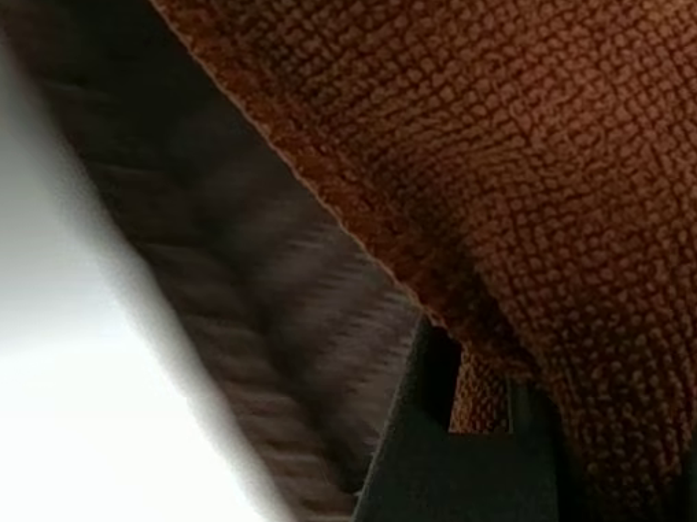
### From this vantage point, how far off is pixel (270, 482) (millimetres)?
367 mm from the camera.

### What's the distance to pixel (25, 410) from the camera position (millimetres)?
320 mm, roughly.

### How far back from the lens is pixel (17, 178) (millimetres)?
Its depth is about 316 mm.

### How far is pixel (8, 426) from me, looking through this camera (millimetres)?
Roughly 318 mm.

### So how far away from us is pixel (80, 287) in this picture (millimetres)?
Estimated at 327 mm.

### Estimate the camera's range to pixel (125, 307). (in millimetres)
The depth is 336 mm.

### I'm wondering how far pixel (8, 426) is from pixel (25, 410). (in millimetres)
My estimate is 7 mm.

